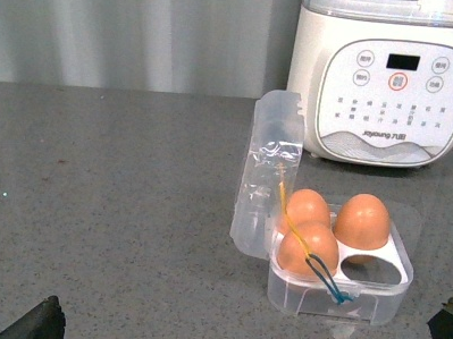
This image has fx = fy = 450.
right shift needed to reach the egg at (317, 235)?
Yes.

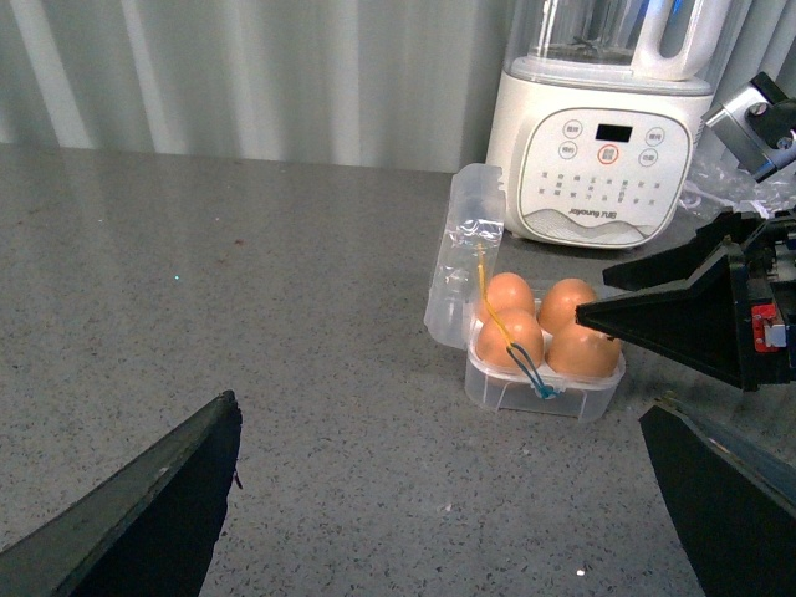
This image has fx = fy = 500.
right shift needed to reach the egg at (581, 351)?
Yes.

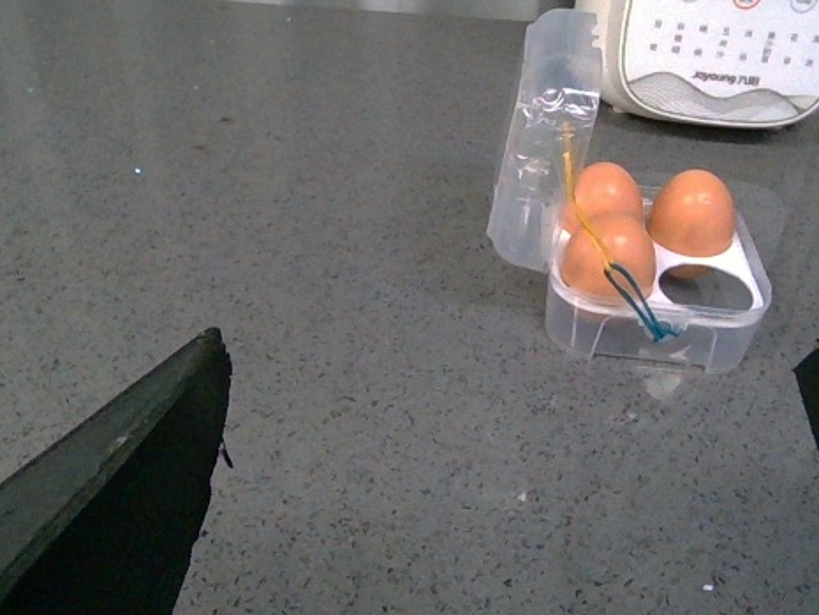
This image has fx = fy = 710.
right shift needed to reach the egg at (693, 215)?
Yes.

